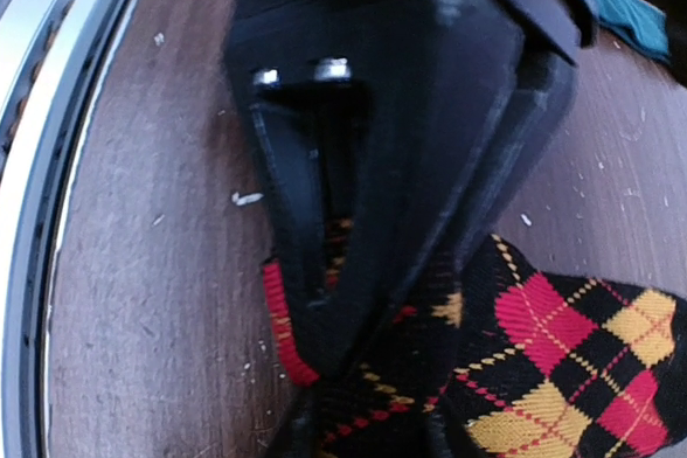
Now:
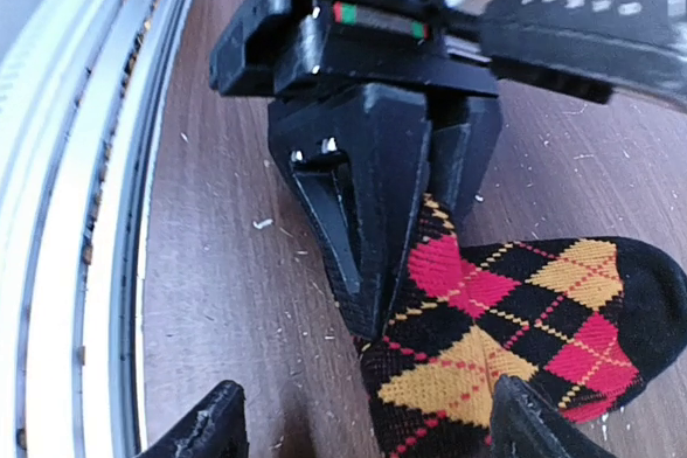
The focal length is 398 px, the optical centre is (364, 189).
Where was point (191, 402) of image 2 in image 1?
[113, 445]
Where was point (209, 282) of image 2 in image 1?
[155, 275]
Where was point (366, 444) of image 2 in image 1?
out of view
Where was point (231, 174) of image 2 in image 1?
[215, 110]
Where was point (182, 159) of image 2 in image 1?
[149, 72]
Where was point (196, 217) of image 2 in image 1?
[152, 168]
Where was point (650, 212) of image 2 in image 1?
[673, 274]
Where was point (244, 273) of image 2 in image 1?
[208, 272]
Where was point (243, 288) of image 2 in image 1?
[203, 294]
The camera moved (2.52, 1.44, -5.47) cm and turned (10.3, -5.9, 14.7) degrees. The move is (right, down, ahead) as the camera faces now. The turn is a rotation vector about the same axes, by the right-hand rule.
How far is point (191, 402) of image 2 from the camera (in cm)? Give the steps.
Match in image 1: (113, 445)
Lens distortion: too large to triangulate
Depth ≈ 11.8 cm
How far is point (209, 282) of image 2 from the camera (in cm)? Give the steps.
Match in image 1: (155, 275)
Lens distortion: too large to triangulate
Depth ≈ 14.5 cm
